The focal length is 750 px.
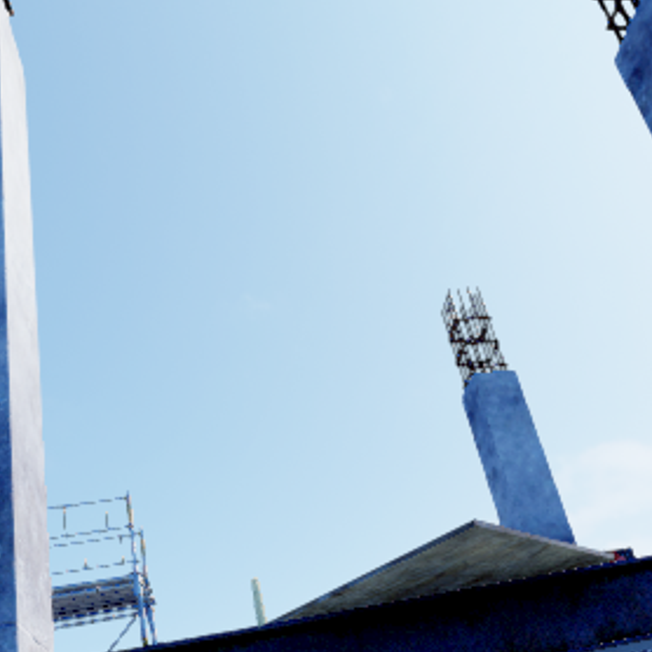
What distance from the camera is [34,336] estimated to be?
167 inches

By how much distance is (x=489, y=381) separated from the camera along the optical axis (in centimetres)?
984

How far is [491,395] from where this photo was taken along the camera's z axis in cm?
971

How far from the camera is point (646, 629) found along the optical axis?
10.6ft

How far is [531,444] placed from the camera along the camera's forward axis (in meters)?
9.29

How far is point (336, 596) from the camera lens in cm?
286

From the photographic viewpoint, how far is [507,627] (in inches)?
126

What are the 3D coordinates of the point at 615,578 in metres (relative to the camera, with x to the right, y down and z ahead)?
(1.41, 1.22, 3.38)

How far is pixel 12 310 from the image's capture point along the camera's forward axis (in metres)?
3.84

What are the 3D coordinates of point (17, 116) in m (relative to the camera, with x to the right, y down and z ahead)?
(-1.84, -1.18, 5.05)

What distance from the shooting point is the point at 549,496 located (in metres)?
8.86

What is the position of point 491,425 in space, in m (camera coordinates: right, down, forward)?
(2.13, 1.33, 9.42)
